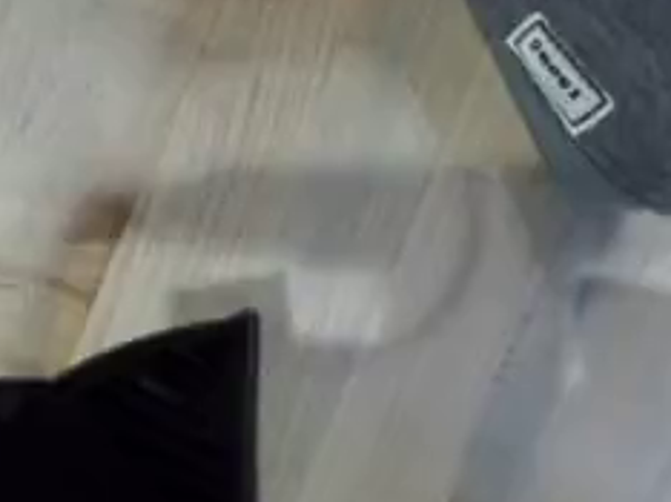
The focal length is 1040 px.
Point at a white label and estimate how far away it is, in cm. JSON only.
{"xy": [577, 101], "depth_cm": 31.6}
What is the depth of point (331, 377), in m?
0.36
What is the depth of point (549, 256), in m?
0.35
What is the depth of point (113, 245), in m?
0.36
